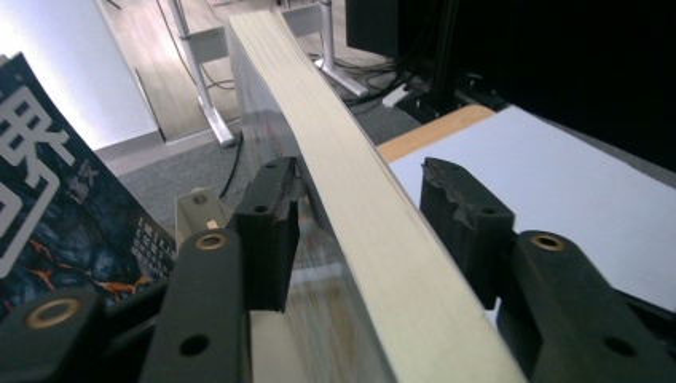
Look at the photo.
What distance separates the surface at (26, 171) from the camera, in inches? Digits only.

5.9

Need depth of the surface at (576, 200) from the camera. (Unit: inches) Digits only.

16.3

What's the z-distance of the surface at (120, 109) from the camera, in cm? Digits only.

149.1

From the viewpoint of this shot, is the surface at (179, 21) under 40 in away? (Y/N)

N

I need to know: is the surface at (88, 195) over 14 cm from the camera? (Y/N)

Y

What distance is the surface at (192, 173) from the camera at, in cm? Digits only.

151.0

